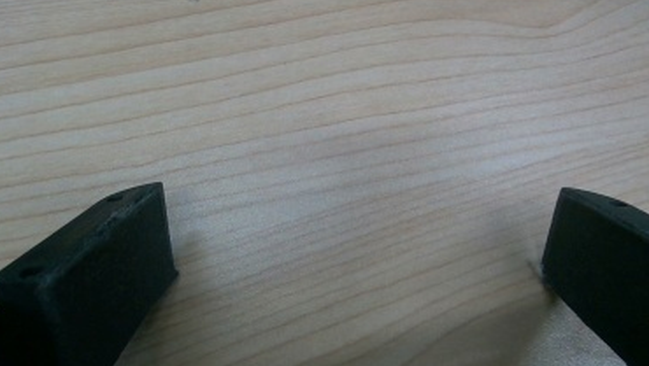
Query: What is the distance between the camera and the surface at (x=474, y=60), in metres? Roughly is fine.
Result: 0.13 m, roughly.
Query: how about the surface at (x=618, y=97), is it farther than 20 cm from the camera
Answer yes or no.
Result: no
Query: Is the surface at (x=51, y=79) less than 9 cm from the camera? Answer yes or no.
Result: no
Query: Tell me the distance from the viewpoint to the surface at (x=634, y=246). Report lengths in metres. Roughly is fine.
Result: The camera is 0.06 m from the surface at (x=634, y=246).
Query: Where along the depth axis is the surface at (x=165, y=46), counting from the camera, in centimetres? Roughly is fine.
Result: 13 cm, roughly.
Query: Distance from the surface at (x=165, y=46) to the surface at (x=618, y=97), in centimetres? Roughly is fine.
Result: Straight line: 15 cm.
